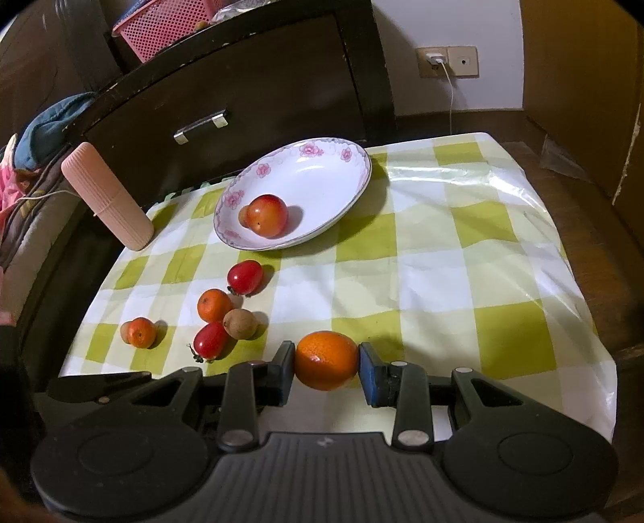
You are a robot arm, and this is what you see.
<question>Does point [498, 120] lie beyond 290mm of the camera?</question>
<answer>yes</answer>
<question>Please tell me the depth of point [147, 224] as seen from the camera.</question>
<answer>40.3cm</answer>
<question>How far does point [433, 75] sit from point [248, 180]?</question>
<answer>63.5cm</answer>
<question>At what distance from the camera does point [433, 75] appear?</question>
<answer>63.2cm</answer>
